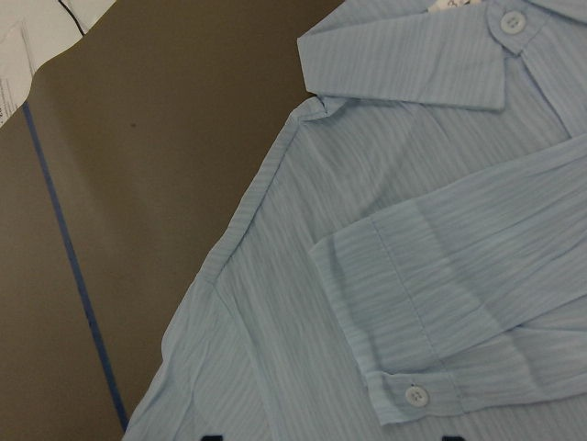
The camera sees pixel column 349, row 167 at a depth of 27 cm.
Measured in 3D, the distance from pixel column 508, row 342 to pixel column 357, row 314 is 8 cm.
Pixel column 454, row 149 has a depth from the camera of 24 cm.
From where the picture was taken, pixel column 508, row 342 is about 22 cm away.
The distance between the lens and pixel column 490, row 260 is 23 cm.
